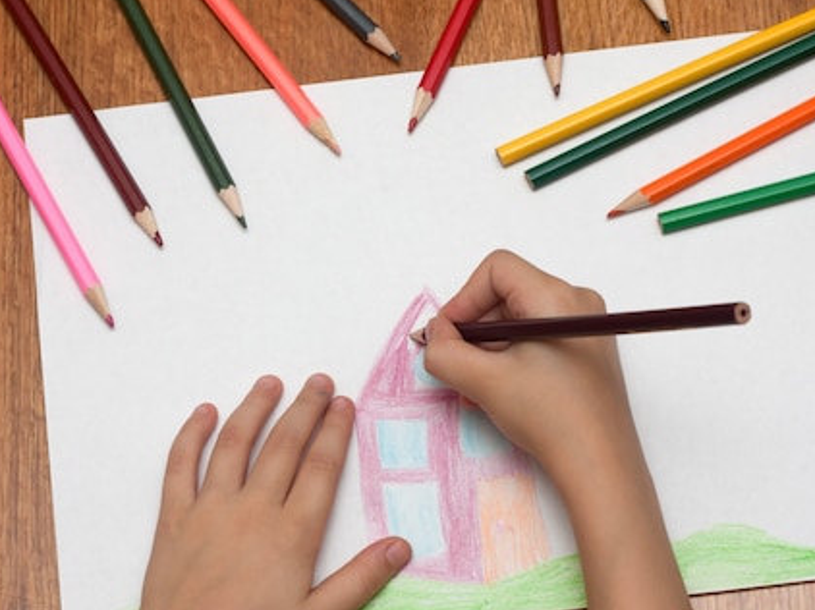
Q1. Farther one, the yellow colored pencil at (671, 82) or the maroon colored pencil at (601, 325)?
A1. the yellow colored pencil

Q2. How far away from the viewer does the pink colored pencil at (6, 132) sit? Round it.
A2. 28 inches

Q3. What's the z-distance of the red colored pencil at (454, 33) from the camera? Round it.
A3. 28 inches

